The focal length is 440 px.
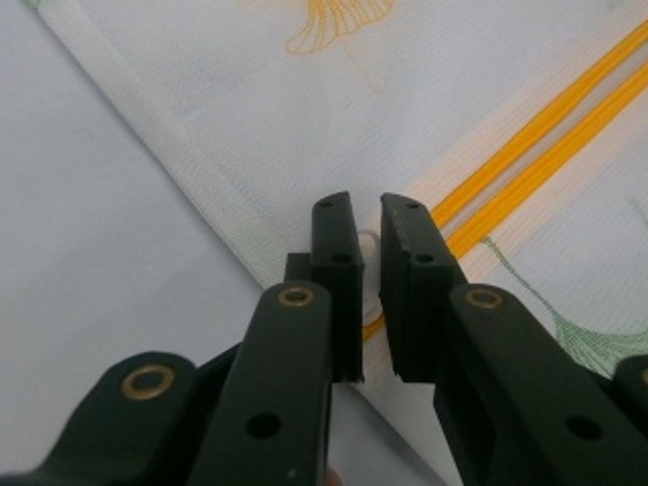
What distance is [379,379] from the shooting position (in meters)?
0.098

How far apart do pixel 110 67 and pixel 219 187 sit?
4.9 cm

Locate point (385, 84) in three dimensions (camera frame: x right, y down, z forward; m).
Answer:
(0.018, -0.046, 0.127)

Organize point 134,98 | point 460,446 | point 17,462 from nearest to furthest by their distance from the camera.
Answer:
point 460,446, point 17,462, point 134,98

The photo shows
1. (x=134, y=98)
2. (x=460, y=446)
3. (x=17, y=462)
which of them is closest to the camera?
(x=460, y=446)

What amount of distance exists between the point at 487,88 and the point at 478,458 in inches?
4.12

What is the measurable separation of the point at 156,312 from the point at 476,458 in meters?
0.078

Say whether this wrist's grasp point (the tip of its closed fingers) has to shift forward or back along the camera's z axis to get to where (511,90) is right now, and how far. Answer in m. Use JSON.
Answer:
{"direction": "forward", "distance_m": 0.022}

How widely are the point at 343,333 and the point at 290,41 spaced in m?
0.092

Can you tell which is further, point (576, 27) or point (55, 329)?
point (576, 27)

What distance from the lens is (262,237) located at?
0.370ft

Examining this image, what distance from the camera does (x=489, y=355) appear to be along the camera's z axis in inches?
2.34

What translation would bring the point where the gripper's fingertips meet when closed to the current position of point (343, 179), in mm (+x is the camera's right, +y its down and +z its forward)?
(-3, -13, 12)

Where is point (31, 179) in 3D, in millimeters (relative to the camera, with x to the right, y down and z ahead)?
(-76, -17, 116)

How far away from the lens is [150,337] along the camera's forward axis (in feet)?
0.349

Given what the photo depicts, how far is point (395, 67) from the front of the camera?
129 mm

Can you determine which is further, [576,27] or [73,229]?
[576,27]

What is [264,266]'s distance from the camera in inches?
4.38

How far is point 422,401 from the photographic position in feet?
0.317

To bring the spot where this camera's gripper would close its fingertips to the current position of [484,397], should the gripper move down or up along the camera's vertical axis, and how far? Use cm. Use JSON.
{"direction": "down", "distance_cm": 2.5}

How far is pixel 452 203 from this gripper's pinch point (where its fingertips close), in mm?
31

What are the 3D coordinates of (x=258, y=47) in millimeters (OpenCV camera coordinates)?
(-19, -57, 129)

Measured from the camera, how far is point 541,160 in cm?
12.5

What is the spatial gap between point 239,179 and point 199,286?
0.030 meters

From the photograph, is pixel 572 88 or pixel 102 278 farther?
pixel 572 88

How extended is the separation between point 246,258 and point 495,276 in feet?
0.212

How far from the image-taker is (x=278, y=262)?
112mm
